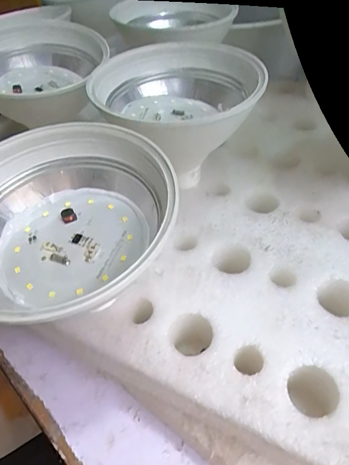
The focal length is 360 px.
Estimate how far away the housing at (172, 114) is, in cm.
26.0
